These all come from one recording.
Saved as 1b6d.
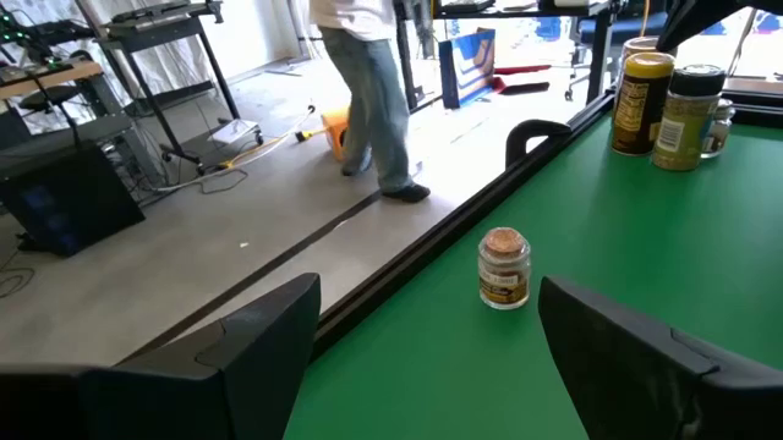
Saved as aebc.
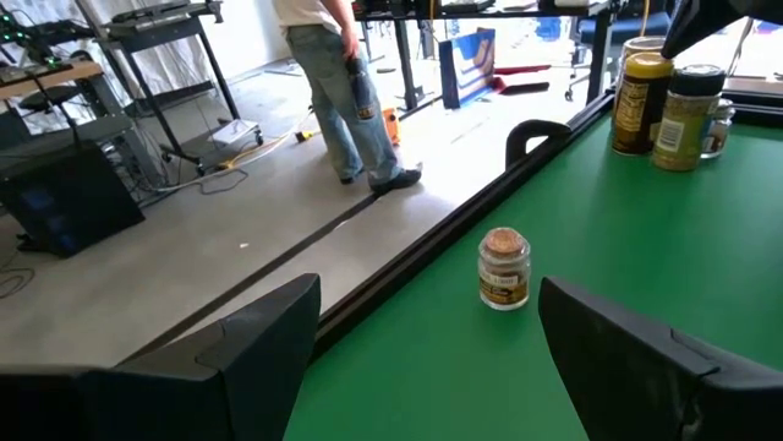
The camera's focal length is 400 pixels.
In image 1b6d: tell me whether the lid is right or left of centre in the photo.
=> Right.
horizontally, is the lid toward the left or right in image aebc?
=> Right.
